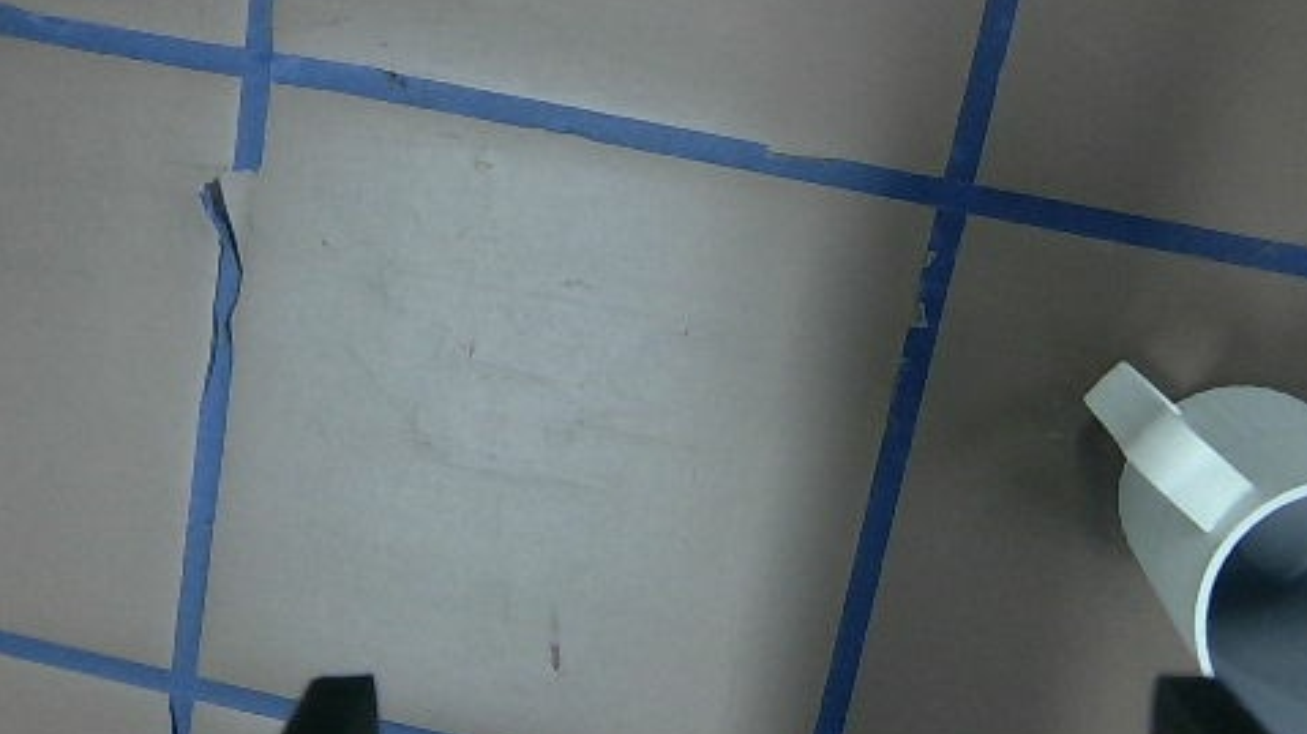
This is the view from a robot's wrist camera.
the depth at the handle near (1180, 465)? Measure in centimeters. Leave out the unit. 34.7
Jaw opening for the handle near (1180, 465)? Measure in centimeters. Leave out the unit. 1.8
